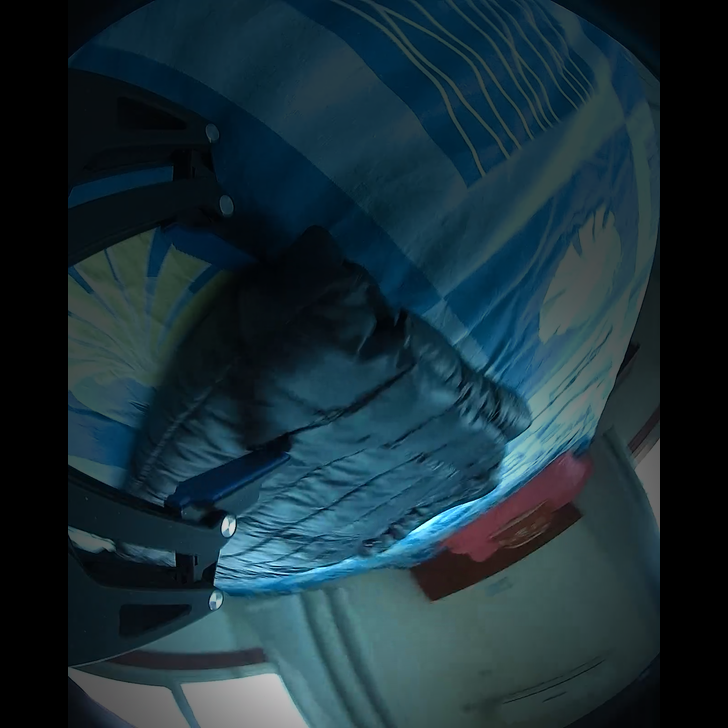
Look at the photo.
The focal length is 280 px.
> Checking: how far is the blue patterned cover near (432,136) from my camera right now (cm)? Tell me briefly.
About 8.5 centimeters.
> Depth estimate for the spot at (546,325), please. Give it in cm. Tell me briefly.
20.6 centimeters from the camera.
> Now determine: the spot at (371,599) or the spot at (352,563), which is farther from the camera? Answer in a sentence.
I think the spot at (371,599).
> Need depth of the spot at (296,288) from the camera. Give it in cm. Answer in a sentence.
It's 9.4 centimeters away.
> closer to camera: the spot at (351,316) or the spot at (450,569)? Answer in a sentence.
The spot at (351,316) is closer.
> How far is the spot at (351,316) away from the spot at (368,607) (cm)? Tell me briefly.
156.1 centimeters
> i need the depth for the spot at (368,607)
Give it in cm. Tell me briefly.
103.4 centimeters, roughly.
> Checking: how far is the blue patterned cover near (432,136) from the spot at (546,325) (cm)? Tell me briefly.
Close to 19.4 centimeters.
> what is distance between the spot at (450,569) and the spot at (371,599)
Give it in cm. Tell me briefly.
About 57.1 centimeters apart.
